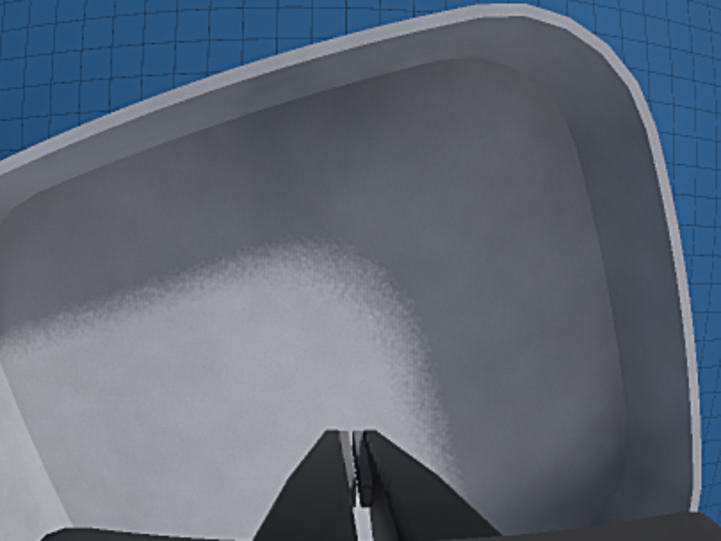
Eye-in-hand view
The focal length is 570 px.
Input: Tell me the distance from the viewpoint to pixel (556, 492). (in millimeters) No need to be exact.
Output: ~229mm
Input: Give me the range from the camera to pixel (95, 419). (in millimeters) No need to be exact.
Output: ~208mm
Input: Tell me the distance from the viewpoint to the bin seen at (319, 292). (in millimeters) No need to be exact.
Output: ~209mm
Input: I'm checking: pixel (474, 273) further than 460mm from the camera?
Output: no
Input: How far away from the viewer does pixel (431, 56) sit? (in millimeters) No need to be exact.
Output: ~191mm
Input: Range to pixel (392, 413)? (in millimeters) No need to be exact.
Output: ~217mm
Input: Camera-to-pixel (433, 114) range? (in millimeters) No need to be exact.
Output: ~205mm
